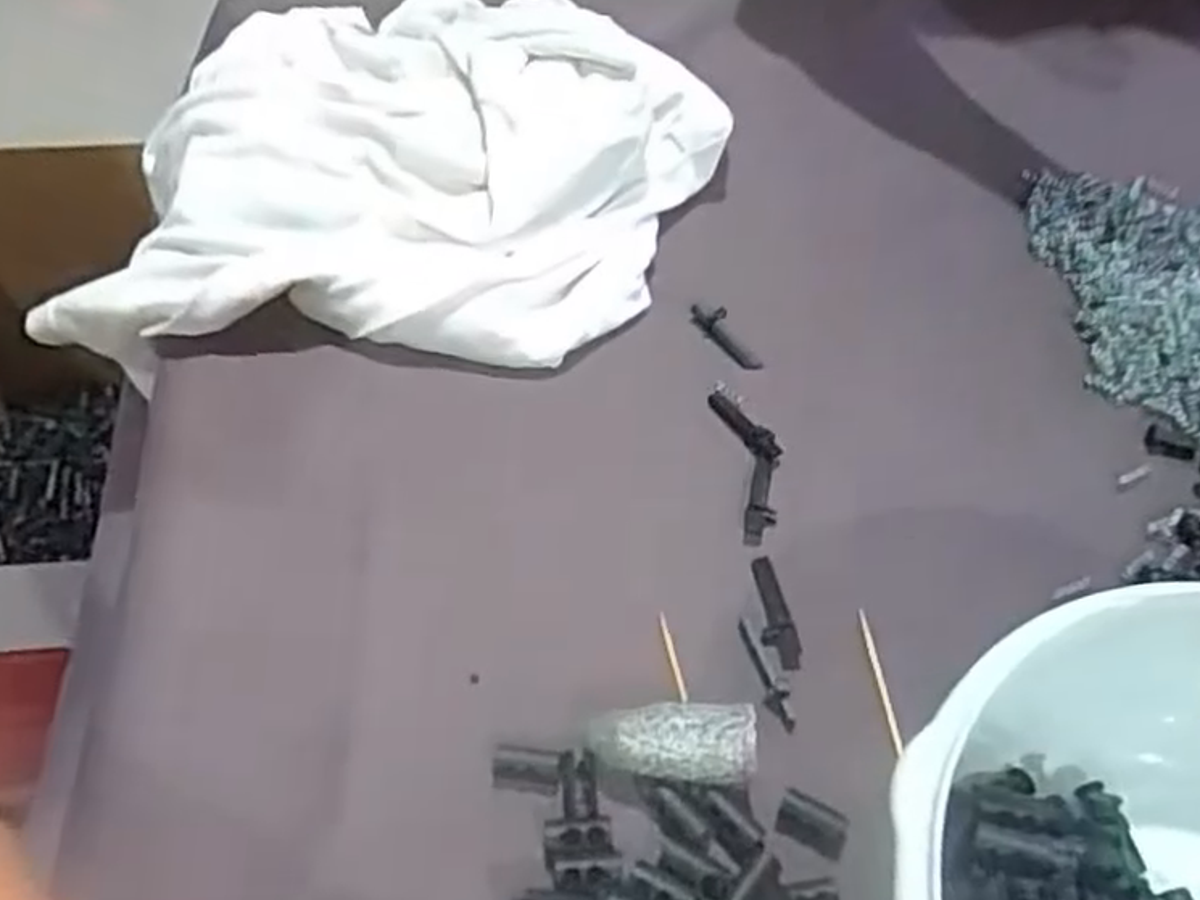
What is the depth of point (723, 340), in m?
0.40
